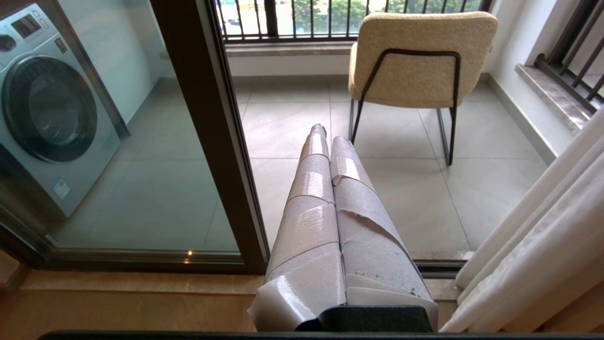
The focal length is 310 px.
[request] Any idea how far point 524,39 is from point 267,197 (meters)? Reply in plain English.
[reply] Point 524,39 and point 267,197 are 1.574 m apart.
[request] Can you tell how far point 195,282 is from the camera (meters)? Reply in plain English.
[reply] The estimated depth of point 195,282 from the camera is 1.170 m.
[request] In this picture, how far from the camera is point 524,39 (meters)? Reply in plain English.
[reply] The z-distance from the camera to point 524,39 is 1.592 m.
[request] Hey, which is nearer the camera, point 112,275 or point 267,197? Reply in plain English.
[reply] Point 112,275 and point 267,197 differ in depth, and the closer of them is point 112,275.
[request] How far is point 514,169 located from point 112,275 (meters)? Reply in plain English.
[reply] Between point 514,169 and point 112,275, the distance is 1.844 m.
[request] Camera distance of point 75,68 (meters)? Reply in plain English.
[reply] Seen from the camera, point 75,68 lies at a depth of 0.593 m.
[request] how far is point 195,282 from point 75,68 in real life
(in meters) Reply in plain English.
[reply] From point 75,68 to point 195,282 it is 0.847 m.
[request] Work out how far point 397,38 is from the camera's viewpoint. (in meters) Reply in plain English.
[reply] The range from the camera to point 397,38 is 1.074 m.
